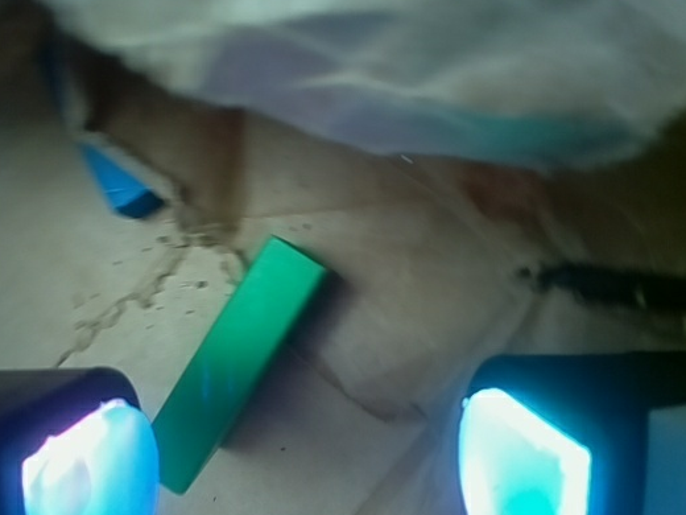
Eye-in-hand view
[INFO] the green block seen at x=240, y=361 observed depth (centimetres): 9.5
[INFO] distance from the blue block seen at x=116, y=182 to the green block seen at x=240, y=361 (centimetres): 6.5
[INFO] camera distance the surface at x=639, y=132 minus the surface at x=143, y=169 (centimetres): 2.1
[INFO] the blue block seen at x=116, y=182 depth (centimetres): 11.7
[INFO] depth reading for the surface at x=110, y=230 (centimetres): 12.9
